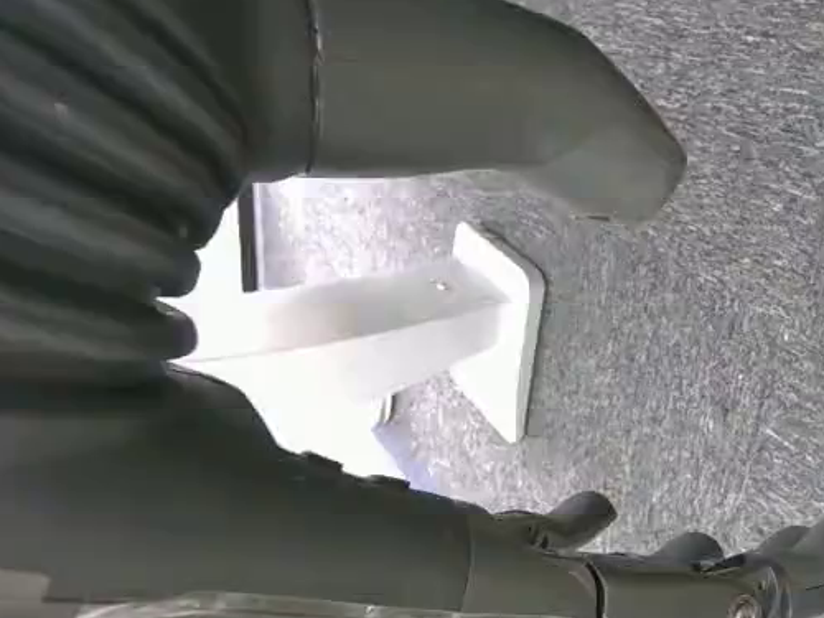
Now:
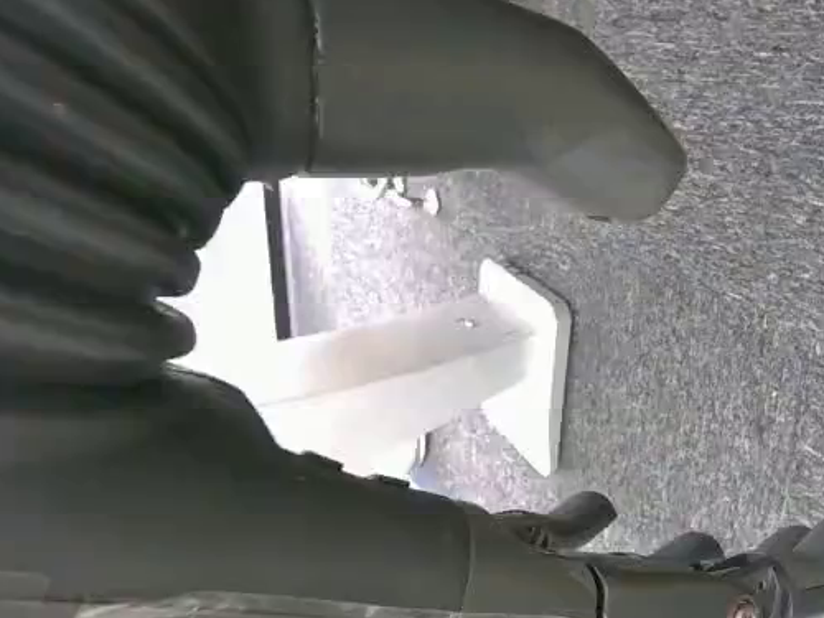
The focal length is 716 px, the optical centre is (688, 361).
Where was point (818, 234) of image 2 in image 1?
[793, 223]
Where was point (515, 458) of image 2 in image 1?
[481, 424]
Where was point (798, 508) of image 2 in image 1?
[757, 489]
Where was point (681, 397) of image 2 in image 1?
[649, 374]
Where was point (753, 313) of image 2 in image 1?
[725, 296]
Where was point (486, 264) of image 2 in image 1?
[462, 227]
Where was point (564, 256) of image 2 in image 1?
[540, 225]
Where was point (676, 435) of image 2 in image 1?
[642, 411]
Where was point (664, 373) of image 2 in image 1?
[634, 349]
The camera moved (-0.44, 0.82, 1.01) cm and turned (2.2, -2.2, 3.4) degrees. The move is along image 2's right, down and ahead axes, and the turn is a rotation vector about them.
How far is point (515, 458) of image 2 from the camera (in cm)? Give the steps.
Match in image 1: (481, 424)
Lens distortion: small
Without the rotation = (481, 424) rotated by (-2.2, 2.2, -3.4) degrees = (514, 462)
Parallax in y = 462 − 458 = 4 px, too small to triangulate
Depth by eye ≈ 134.6 cm
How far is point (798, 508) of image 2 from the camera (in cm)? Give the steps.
Match in image 1: (757, 489)
Lens distortion: small
Without the rotation = (757, 489) rotated by (-2.2, 2.2, -3.4) degrees = (794, 513)
Parallax in y = 513 − 508 = 5 px, too small to triangulate
Depth by eye ≈ 84.0 cm
